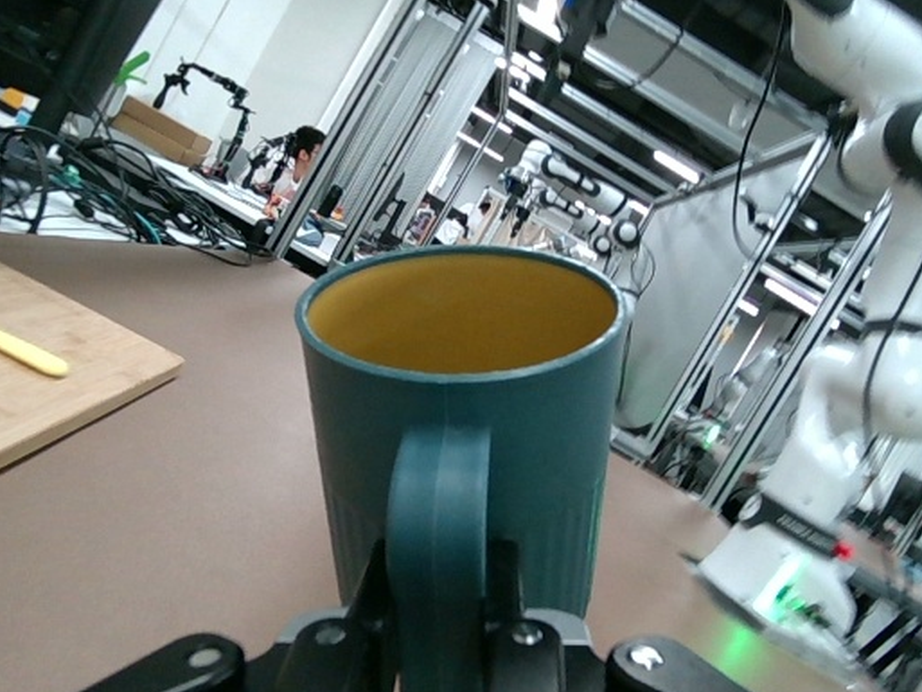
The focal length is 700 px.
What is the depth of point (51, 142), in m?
0.966
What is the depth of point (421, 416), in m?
0.131
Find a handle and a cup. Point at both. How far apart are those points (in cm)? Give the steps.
Handle: at (439, 489), depth ~ 12.0 cm
Cup: at (464, 439), depth ~ 12.8 cm
Gap in the image plane ~ 0.8 cm
Depth gap = 12.8 - 12.0 = 0.8 cm
Straight-line distance = sqrt(gap in the image plane**2 + depth gap**2) = sqrt(0.8**2 + 0.8**2) = 1.1 cm
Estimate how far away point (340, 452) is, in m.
0.145
